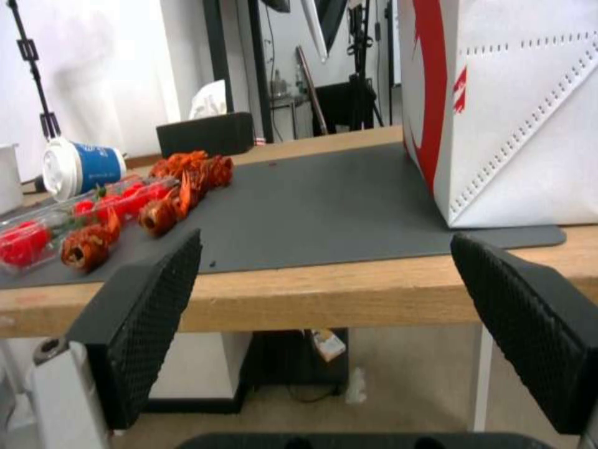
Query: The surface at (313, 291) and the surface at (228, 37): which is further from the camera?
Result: The surface at (228, 37).
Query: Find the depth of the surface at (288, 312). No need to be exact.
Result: 21 cm.
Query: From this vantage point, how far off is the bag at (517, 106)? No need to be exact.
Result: 21 cm.
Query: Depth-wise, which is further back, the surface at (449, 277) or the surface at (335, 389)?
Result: The surface at (335, 389).
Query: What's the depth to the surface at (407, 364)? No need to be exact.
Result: 125 cm.
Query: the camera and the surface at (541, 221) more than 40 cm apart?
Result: No.
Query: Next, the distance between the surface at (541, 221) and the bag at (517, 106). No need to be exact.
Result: 7 cm.
